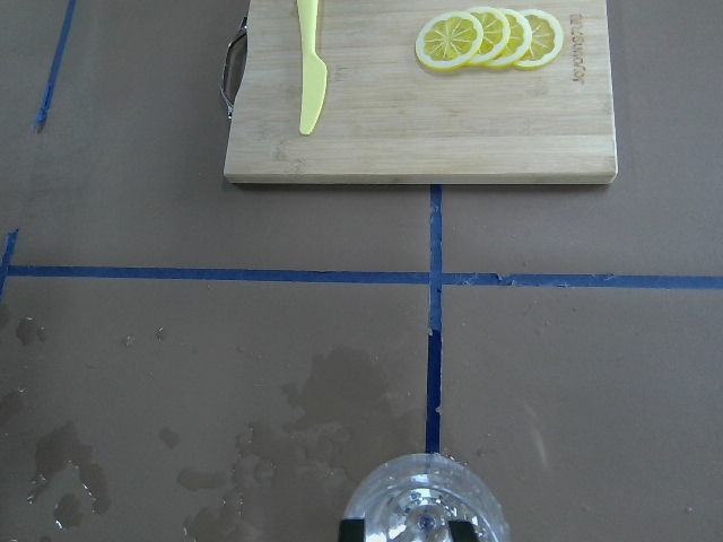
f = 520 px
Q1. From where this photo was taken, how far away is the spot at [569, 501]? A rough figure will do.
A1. It's roughly 37 centimetres from the lens.

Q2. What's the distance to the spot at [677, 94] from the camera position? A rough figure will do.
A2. It's roughly 44 centimetres from the lens.

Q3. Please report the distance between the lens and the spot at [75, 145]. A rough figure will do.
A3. Roughly 52 centimetres.

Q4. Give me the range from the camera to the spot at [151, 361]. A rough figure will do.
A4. About 44 centimetres from the camera.

